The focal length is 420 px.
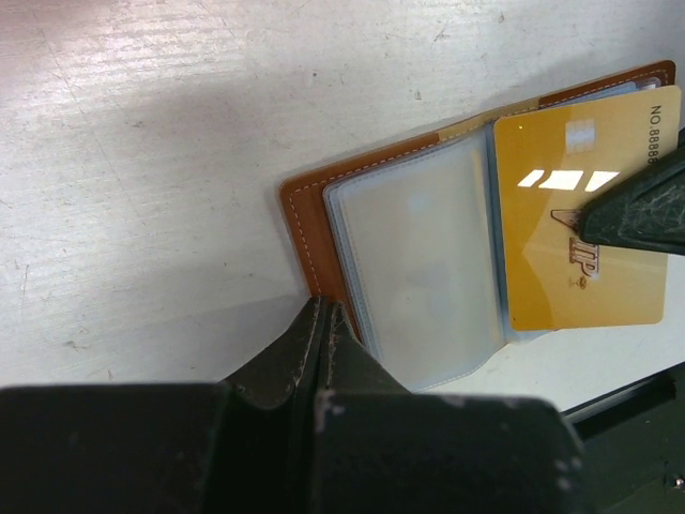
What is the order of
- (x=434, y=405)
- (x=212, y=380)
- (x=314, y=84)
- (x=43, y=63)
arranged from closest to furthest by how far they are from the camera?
(x=434, y=405) < (x=43, y=63) < (x=314, y=84) < (x=212, y=380)

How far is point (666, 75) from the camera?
17.2 centimetres

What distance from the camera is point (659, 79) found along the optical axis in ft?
0.561

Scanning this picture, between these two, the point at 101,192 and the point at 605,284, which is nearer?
the point at 101,192

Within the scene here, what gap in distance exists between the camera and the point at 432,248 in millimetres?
162

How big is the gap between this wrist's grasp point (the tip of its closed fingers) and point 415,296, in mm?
38

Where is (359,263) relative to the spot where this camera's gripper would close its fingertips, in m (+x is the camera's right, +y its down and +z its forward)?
(0.012, -0.016, 0.003)

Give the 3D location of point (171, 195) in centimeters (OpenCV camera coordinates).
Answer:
(-5.1, -2.0, 12.7)

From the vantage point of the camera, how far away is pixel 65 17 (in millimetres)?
104

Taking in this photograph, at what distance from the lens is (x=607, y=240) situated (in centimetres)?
14.0

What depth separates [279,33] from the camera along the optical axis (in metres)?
0.122

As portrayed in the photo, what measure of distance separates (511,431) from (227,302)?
0.406ft

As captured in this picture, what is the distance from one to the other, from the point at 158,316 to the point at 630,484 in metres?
0.324

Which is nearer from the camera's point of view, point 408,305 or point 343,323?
point 343,323

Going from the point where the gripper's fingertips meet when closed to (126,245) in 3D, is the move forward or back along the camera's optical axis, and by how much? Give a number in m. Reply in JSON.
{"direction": "back", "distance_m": 0.023}

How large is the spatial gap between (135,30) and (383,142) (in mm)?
79

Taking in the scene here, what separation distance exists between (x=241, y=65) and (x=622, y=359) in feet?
0.803

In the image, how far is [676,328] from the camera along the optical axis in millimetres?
241

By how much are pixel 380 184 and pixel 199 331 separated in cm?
8.0

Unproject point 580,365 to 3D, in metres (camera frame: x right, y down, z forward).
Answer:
(0.128, 0.055, 0.222)

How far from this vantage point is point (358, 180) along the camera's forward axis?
0.139 metres

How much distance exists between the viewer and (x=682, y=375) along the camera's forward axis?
0.269 m

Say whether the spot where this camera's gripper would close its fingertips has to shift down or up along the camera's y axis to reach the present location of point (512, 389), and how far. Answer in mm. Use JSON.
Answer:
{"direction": "down", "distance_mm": 47}

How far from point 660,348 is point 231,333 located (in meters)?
0.245

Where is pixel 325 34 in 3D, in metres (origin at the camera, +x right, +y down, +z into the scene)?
(-0.004, -0.068, 0.126)

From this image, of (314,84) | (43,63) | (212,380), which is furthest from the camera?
(212,380)

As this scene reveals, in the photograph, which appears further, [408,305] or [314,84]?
[408,305]
